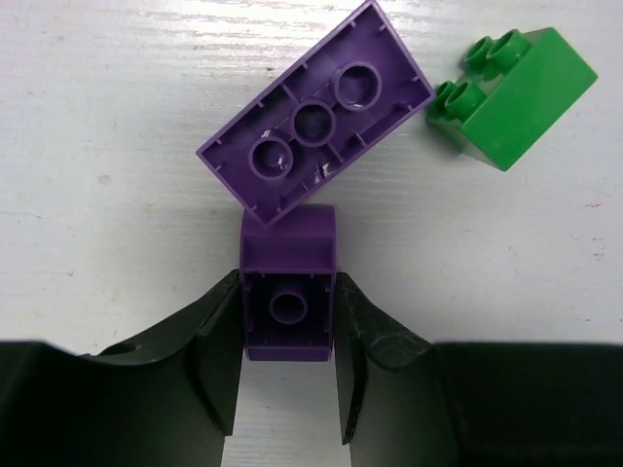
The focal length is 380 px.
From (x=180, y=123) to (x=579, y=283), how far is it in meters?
0.168

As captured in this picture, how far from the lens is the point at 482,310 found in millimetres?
159

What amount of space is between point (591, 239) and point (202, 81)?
156mm

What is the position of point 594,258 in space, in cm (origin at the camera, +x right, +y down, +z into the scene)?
(11.6, 0.8, 15.1)

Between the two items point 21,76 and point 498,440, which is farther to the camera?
point 21,76

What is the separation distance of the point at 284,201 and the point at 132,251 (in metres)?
0.069

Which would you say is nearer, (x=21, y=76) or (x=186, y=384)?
(x=186, y=384)

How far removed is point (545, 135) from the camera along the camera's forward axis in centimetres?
13.3

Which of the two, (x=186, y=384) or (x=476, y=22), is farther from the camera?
(x=476, y=22)

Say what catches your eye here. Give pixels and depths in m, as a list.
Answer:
- small purple brick [287, 248]: 0.128 m
- long purple brick [316, 111]: 0.111 m
- green brick [516, 97]: 0.099 m
- table [118, 88]: 0.126 m

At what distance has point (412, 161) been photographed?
0.136m

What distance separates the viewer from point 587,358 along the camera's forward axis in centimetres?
3.3

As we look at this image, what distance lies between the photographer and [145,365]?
0.180 ft

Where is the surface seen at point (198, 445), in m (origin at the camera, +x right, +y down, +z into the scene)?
(-0.022, 0.044, 0.080)

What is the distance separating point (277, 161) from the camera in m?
0.118

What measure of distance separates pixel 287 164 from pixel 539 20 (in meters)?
0.092

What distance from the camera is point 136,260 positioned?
0.150m

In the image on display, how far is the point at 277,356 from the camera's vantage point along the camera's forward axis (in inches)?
5.57
